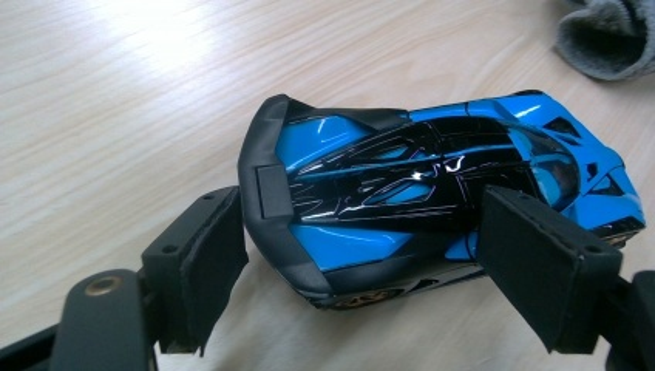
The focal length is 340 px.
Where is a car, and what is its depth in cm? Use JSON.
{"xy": [365, 180], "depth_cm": 9.0}
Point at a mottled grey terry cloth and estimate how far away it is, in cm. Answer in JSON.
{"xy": [606, 34], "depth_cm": 19.1}
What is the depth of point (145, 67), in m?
0.162
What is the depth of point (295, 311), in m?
0.111
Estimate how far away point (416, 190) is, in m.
0.090
